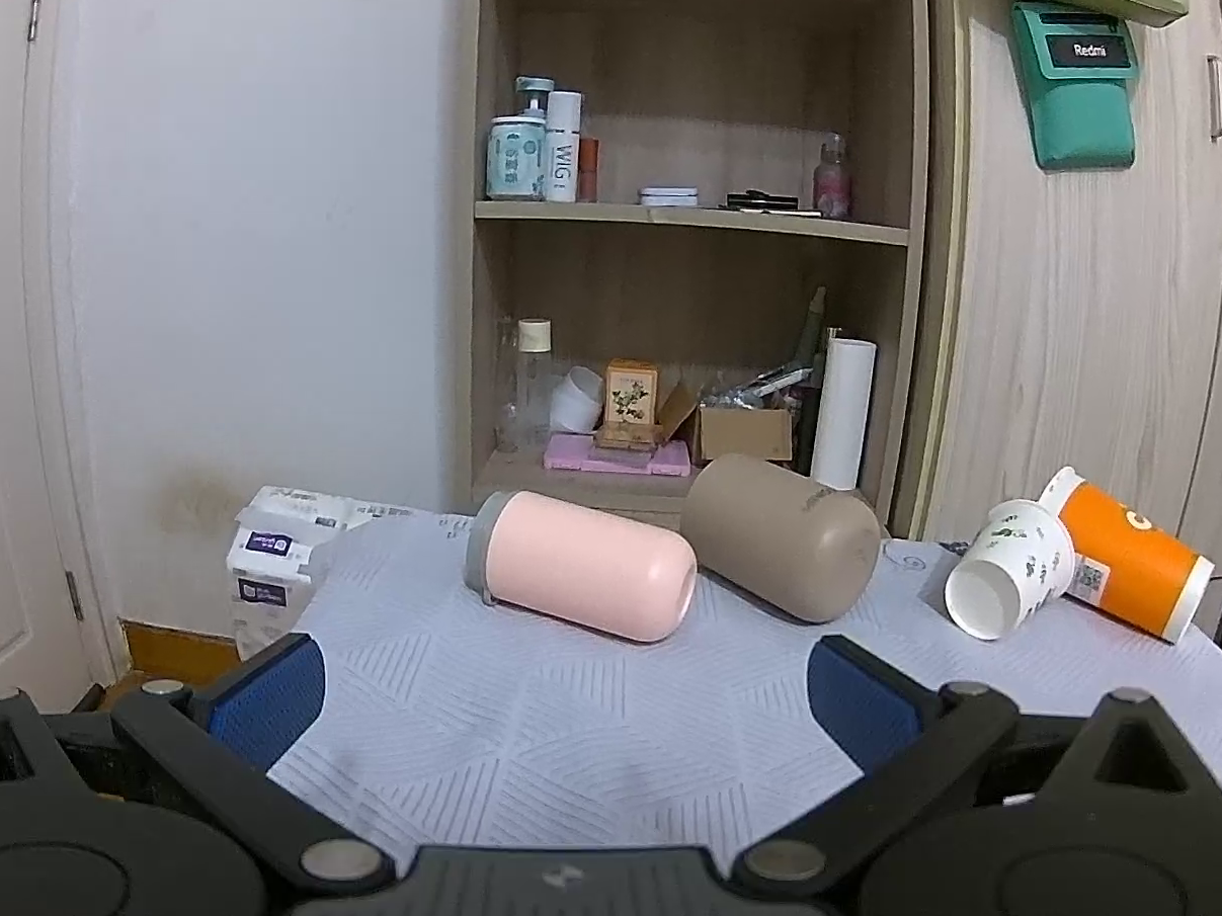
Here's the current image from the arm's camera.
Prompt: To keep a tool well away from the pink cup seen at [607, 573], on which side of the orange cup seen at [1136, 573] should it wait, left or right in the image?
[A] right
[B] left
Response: [A] right

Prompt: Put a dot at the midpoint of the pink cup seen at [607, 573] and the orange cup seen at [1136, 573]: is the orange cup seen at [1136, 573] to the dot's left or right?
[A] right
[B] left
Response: [A] right

